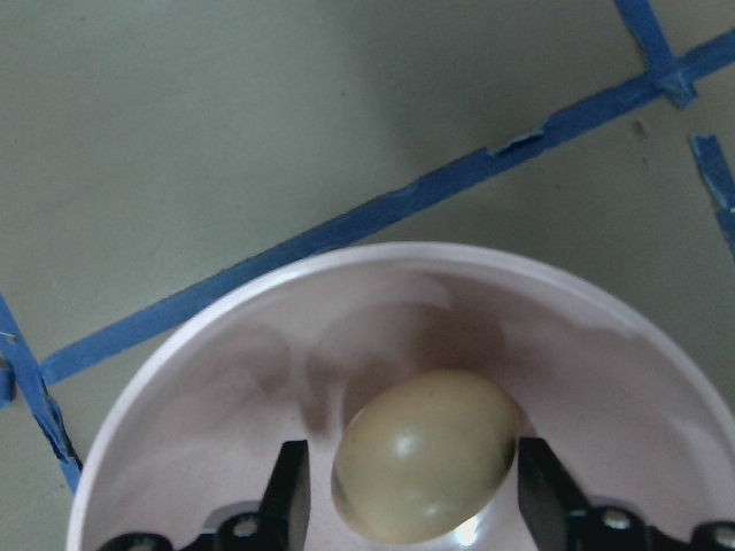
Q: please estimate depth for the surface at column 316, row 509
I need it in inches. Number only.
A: 6.7
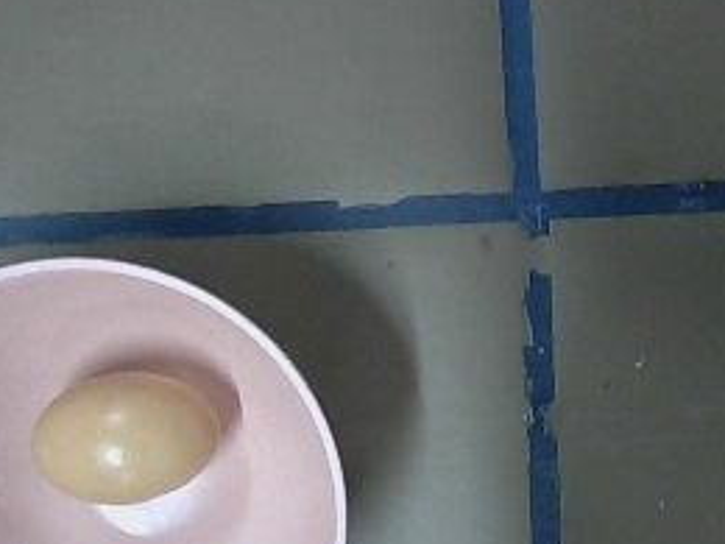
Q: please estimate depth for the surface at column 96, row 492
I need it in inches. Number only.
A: 15.6
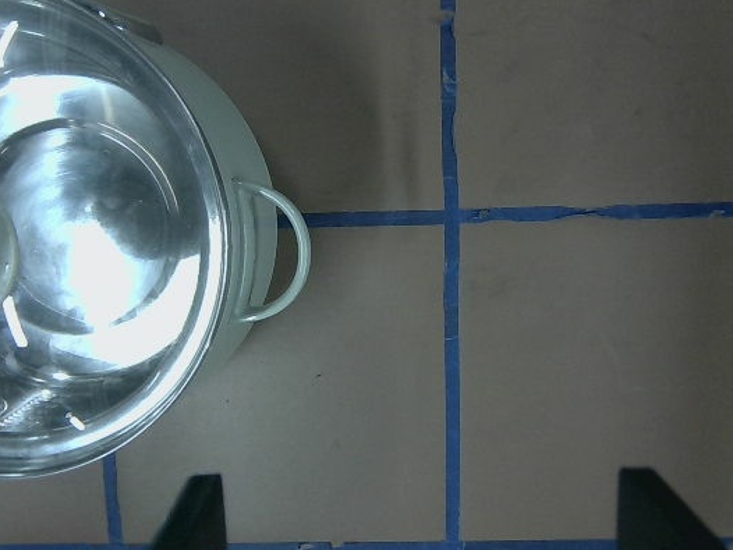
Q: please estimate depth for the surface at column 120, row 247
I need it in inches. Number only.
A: 15.5
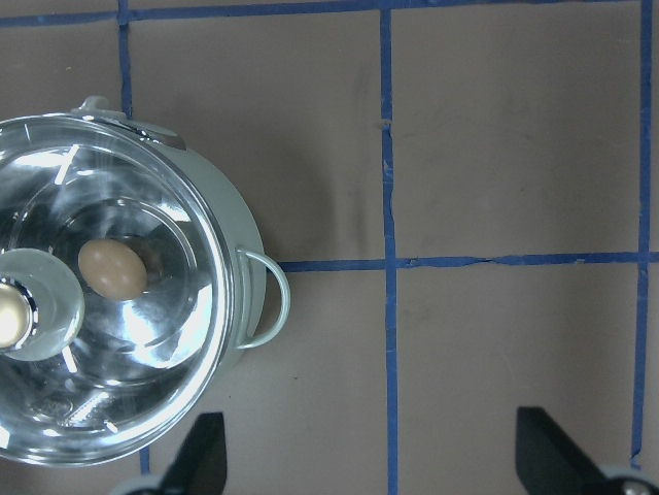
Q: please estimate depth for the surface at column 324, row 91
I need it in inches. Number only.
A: 17.2
